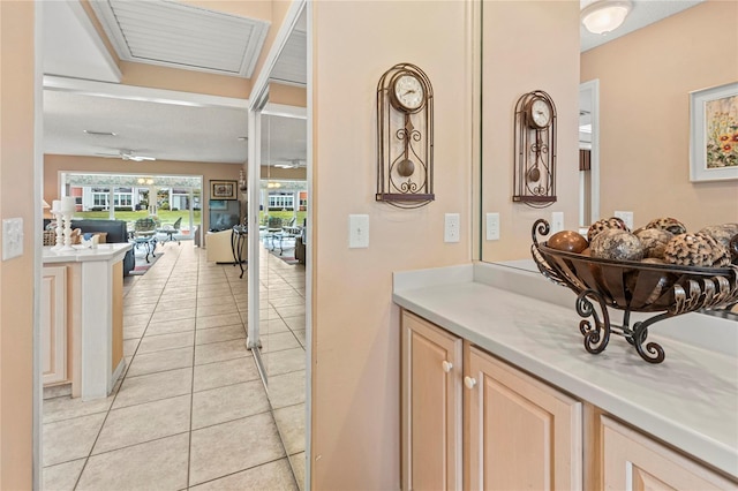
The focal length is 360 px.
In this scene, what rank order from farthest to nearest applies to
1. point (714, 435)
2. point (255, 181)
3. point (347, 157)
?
point (255, 181) → point (347, 157) → point (714, 435)

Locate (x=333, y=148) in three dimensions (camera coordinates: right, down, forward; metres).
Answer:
(-0.13, -0.35, 1.31)

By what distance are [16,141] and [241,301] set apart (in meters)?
3.98

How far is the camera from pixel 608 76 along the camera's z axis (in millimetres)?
1149

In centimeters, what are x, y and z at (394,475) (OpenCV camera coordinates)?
(10, 92, 144)

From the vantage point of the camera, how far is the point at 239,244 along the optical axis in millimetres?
7520

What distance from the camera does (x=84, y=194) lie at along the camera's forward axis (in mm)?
11055

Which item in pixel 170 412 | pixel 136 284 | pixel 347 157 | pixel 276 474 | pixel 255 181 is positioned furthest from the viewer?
pixel 136 284

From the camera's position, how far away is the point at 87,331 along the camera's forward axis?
2.32m

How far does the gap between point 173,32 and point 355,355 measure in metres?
2.53

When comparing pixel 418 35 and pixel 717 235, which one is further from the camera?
pixel 418 35

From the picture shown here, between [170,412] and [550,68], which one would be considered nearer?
[550,68]

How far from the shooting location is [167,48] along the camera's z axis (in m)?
2.71

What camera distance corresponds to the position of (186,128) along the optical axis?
6090mm

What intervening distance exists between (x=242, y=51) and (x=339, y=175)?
204cm

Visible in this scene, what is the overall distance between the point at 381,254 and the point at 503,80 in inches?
37.4

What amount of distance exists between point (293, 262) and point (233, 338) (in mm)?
2113

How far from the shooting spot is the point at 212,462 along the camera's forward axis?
5.90ft

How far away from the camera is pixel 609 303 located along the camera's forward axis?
83 centimetres

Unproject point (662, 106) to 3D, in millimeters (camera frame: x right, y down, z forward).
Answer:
(813, -385, 1005)

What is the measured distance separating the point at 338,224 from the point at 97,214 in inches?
509

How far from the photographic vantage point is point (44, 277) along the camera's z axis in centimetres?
222

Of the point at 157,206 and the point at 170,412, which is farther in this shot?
the point at 157,206
